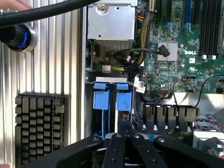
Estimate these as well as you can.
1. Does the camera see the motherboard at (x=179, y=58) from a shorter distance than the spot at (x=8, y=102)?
Yes
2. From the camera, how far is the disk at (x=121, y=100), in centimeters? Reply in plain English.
The disk at (x=121, y=100) lies at roughly 20.5 cm from the camera.
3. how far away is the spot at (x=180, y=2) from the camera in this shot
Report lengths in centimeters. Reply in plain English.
The camera sees the spot at (x=180, y=2) at a depth of 32.1 cm.
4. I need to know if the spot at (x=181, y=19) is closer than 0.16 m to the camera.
No
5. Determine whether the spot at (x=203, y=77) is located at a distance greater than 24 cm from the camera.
Yes
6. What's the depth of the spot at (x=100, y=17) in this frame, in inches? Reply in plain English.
Along the camera's viewing axis, the spot at (x=100, y=17) is 7.5 in out.
